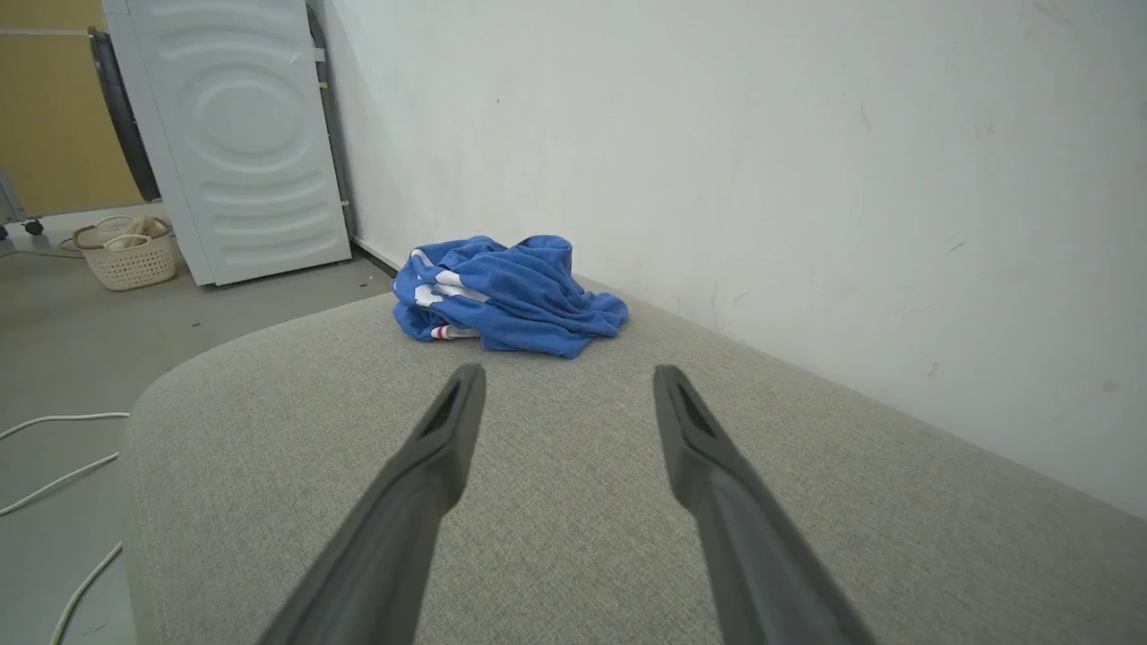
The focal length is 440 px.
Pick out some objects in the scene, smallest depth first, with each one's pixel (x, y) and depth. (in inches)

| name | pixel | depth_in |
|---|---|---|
| blue cloth | [525, 296] | 15.7 |
| white washing machine | [216, 107] | 47.3 |
| beige plastic basket | [150, 262] | 55.2 |

